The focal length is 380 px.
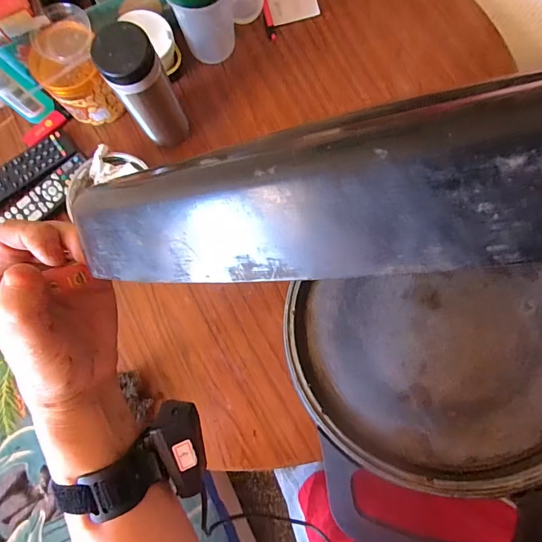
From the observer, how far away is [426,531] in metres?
0.535

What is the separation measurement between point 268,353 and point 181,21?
46.6 cm

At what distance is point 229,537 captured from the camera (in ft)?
2.777

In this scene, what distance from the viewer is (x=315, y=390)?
46.4 cm

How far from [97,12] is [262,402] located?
554 millimetres

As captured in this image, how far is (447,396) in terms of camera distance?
41.9 centimetres

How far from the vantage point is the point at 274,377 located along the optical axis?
527 mm

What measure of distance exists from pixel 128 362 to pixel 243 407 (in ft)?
0.563

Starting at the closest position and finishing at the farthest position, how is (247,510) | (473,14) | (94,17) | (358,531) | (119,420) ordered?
1. (119,420)
2. (358,531)
3. (94,17)
4. (473,14)
5. (247,510)

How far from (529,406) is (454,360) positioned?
80 millimetres

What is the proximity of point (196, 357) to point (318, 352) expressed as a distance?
17.4 centimetres

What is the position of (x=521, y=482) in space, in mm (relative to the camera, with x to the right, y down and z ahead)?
(236, 199, 360)

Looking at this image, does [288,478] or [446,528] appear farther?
[288,478]

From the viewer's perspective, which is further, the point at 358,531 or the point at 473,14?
the point at 473,14

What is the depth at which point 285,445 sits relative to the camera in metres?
0.514

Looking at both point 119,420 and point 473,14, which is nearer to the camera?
point 119,420

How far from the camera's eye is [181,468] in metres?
0.282

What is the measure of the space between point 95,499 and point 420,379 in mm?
337

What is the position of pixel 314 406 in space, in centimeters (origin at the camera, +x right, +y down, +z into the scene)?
(5.1, 15.9, 44.7)

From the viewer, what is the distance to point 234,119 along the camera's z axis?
0.581 meters

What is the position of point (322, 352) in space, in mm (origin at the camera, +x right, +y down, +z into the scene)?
(65, 103, 480)

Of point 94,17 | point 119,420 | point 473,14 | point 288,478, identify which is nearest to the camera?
point 119,420

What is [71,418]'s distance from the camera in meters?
0.251
